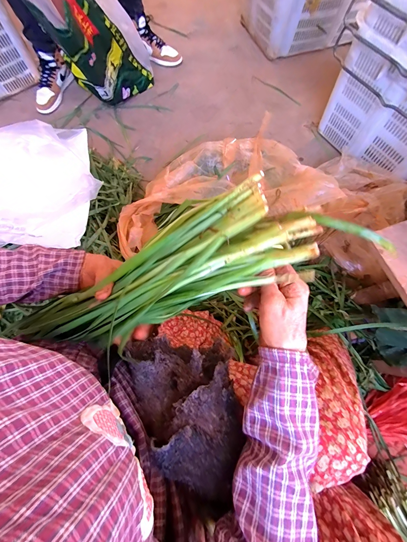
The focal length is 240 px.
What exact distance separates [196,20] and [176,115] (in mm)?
711

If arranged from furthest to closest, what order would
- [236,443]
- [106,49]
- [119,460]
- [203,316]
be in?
[106,49] → [203,316] → [236,443] → [119,460]

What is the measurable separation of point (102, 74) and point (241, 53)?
2.579 ft

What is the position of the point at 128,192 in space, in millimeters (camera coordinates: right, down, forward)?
(-269, -284, 876)

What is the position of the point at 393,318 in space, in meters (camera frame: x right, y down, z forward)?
(0.396, 0.100, 0.509)

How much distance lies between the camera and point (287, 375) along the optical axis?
23.1 cm

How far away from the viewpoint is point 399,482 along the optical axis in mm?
536

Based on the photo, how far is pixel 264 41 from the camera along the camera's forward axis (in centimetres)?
119.4

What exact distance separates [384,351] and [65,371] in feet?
2.22

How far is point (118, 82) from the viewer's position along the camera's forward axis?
3.196 ft

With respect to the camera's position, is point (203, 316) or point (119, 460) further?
point (203, 316)

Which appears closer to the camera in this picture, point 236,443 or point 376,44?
point 236,443

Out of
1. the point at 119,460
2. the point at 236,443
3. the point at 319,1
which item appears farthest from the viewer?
the point at 319,1

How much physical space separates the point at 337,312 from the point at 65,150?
0.83 m

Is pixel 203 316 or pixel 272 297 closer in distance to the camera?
pixel 272 297

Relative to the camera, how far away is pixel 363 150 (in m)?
0.91

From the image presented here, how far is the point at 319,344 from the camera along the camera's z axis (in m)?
0.48

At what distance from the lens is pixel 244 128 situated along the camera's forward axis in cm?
103.9

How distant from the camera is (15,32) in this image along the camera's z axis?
3.150 feet

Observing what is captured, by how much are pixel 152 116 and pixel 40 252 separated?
96.5cm

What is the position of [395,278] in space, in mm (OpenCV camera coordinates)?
(314, 12, 398)

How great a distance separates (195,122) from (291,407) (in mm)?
1095

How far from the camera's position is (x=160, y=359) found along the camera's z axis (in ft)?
1.14
